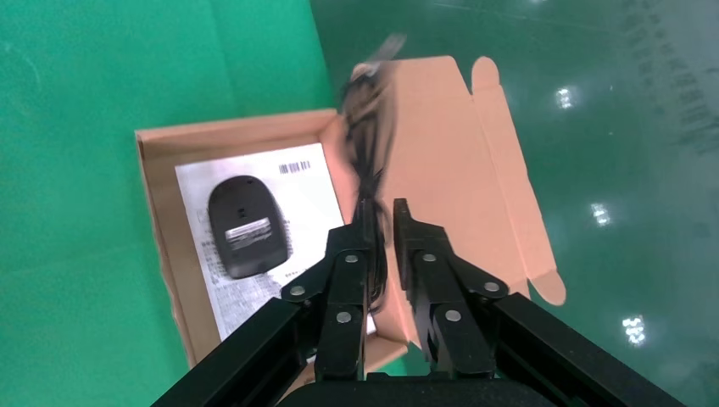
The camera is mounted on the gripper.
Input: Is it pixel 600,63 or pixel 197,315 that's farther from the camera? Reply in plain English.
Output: That's pixel 600,63.
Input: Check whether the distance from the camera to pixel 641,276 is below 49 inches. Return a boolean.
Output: True
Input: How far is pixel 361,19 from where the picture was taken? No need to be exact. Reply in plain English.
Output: It's roughly 18 inches from the lens.
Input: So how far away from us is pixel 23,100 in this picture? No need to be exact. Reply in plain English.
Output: I'd say 11 inches.
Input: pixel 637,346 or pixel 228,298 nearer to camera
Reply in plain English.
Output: Pixel 228,298, it seems.
